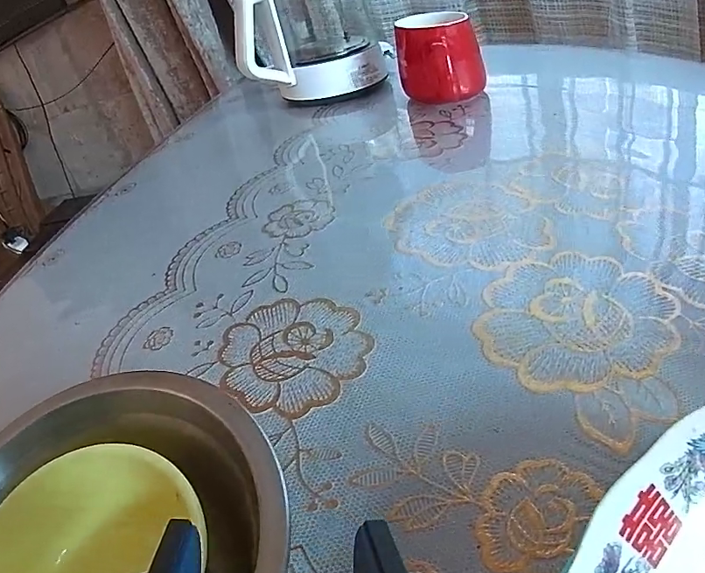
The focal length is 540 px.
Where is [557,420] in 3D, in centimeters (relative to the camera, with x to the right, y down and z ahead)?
(9.2, 5.5, 22.1)

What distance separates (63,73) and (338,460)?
1581 mm

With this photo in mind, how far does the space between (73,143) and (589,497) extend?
5.667 feet

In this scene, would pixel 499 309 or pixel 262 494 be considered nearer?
pixel 262 494

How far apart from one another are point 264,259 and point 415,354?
5.72 inches

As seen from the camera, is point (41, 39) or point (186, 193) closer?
point (186, 193)

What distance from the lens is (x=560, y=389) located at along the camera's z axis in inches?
9.19

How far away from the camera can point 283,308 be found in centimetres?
32.0

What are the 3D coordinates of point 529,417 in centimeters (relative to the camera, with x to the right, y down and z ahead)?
(8.0, 5.5, 22.5)

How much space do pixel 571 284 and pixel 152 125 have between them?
1256mm

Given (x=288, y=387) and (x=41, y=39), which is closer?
(x=288, y=387)

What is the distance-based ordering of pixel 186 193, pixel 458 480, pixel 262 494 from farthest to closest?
pixel 186 193 → pixel 458 480 → pixel 262 494

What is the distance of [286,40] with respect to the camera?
56.4 centimetres

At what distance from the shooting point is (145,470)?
0.19 m

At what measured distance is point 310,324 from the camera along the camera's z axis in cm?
30.2

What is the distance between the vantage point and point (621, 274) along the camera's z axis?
0.29m

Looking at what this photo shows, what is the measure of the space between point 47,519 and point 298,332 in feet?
0.55

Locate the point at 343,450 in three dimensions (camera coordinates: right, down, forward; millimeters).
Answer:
(-3, 72, 230)

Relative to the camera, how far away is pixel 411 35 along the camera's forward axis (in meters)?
0.50

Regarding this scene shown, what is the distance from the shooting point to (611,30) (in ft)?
2.64

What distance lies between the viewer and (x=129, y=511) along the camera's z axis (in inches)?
7.87

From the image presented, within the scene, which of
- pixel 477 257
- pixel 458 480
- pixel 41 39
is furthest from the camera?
pixel 41 39

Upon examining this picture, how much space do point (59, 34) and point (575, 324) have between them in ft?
5.12
